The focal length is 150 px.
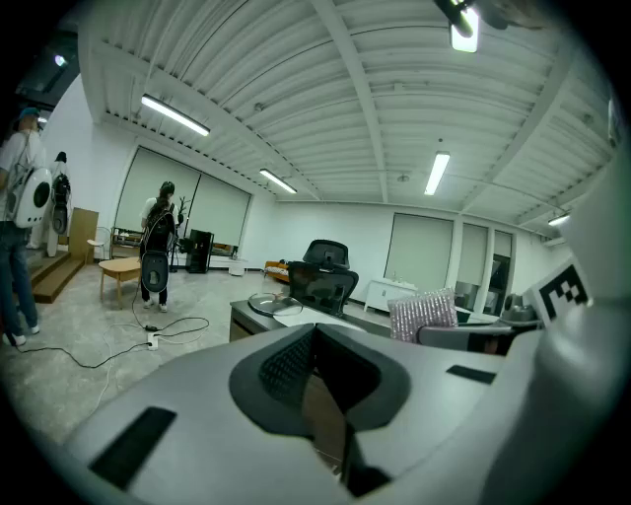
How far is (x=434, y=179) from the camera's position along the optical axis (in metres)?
1.780

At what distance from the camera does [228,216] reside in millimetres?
4016

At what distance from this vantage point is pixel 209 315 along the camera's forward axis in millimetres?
1643

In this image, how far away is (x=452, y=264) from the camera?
274.2cm

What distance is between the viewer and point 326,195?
14.093 ft

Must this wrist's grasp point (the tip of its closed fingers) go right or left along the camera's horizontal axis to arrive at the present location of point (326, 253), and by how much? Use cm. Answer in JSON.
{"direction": "right", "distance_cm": 7.1}

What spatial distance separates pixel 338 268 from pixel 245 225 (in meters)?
4.273

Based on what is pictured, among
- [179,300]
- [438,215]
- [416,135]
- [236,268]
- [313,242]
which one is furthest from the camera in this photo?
[236,268]

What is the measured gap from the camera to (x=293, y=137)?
2118mm

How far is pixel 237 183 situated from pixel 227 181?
1.027 feet

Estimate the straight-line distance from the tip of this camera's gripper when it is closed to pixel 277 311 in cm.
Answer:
65.3

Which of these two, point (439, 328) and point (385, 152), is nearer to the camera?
point (439, 328)

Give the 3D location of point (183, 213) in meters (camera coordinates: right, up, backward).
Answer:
(-3.257, 0.924, -2.937)

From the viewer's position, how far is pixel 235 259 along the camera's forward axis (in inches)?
165.27

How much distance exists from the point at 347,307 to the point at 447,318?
3388 millimetres

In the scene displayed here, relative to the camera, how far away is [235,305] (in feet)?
2.125

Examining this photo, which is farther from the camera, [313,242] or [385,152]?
[385,152]

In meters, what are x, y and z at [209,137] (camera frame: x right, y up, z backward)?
(-2.107, 2.265, -2.169)

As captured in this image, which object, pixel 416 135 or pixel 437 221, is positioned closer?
pixel 416 135

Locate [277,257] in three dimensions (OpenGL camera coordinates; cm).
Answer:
(-126.5, -24.7, -493.6)

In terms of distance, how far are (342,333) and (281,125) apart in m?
2.709

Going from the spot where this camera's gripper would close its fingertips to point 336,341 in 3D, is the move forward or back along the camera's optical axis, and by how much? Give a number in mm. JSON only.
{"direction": "back", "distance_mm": 28}

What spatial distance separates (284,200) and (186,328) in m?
4.634

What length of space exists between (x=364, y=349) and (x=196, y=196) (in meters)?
4.569

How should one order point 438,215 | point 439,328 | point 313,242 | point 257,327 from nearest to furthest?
point 439,328 < point 257,327 < point 313,242 < point 438,215

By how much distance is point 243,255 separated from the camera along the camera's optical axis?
14.745 feet

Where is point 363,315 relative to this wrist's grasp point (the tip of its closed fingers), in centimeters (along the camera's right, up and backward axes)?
(101.5, -131.6, -281.5)
